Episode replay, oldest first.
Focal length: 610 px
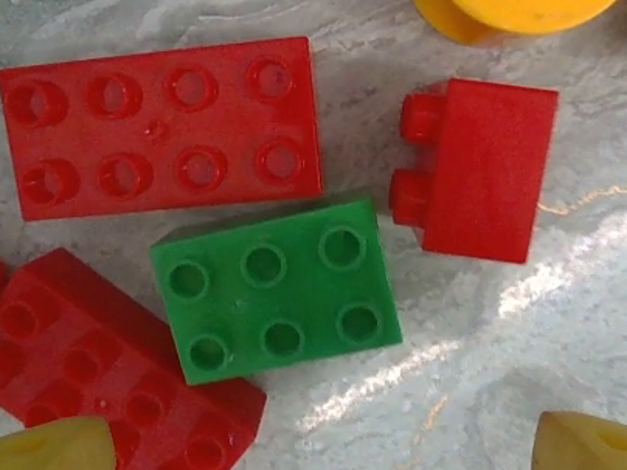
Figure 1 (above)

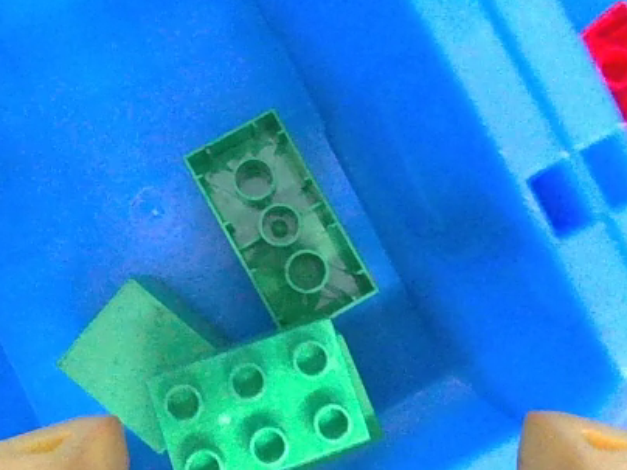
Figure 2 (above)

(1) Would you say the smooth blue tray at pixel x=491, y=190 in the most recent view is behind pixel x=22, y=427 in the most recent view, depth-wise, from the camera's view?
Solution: No.
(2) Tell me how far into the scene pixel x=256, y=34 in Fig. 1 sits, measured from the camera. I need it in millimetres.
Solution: 135 mm.
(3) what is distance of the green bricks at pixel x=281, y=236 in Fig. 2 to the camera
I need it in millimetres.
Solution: 188 mm.
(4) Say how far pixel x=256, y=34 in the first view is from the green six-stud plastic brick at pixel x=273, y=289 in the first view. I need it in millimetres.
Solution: 57 mm.
